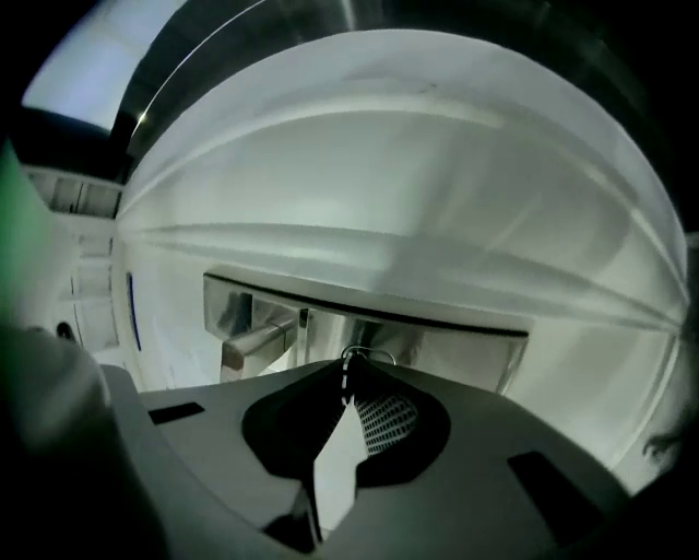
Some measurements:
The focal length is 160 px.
What distance separates the plate at [448, 340] from the camera? Use inches. Digits only.
Answer:
4.1
Measure how much further back the spot at [293, 346] is relative to the spot at [417, 245]. Use inches. Digits only.
Answer:
1.7
I want to know how far the spot at [368, 342] is from the camera. Use inches. Digits only.
Answer:
4.5
What's the distance to the spot at [468, 348] from the camera position? Use inches. Digits only.
Answer:
3.9
Tell me how far it is between the spot at [417, 245] and the spot at [295, 247]. Use inches. Digits only.
Answer:
2.9
Please tell me the depth of the spot at [344, 230] as seen from the camera. Use inches. Digits only.
Answer:
3.6
So which is further, the spot at [393, 212] or the spot at [295, 247]?
Answer:
spot at [295, 247]
